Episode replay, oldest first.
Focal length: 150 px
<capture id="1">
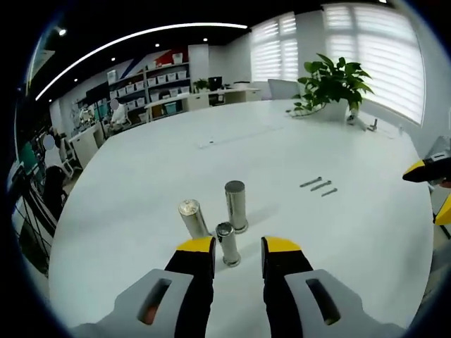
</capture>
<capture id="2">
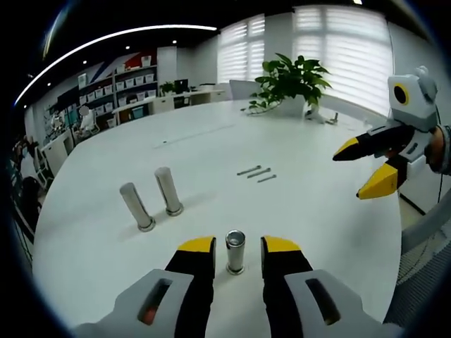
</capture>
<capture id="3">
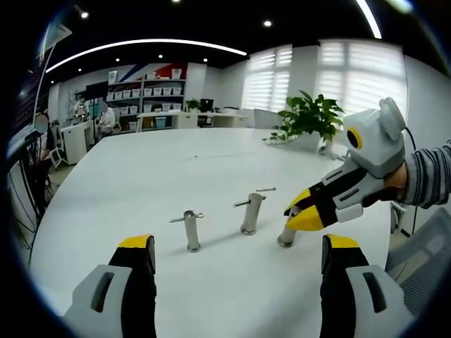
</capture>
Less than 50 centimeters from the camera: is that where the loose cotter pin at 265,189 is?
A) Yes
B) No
A

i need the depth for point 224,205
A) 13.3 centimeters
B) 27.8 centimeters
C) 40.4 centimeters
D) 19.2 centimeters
B

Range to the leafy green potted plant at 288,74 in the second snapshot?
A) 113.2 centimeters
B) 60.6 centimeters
B

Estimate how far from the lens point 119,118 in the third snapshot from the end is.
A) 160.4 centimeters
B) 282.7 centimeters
B

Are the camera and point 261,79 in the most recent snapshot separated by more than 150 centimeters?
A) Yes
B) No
A

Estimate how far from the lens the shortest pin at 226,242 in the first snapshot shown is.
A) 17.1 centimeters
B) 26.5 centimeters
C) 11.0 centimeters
C

